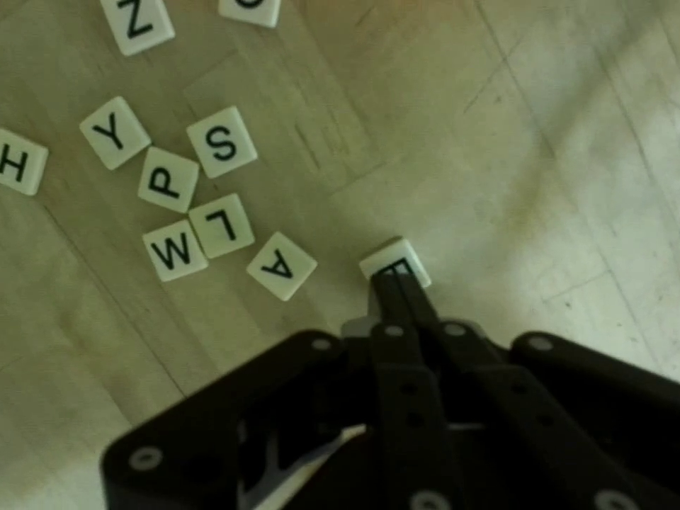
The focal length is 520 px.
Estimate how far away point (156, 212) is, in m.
0.188
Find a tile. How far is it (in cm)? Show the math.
Location: (282, 266)
Opposite edges: (261, 250), (302, 283)
Span in the image = sqrt((302 - 261)**2 + (283 - 250)**2) = 53 px
True span ~ 1.9 cm
Depth = focal length * true span / span in the image = 520 * 1.9 / 53 = 18.6 cm
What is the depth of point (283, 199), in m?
0.181
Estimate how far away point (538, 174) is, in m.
0.168
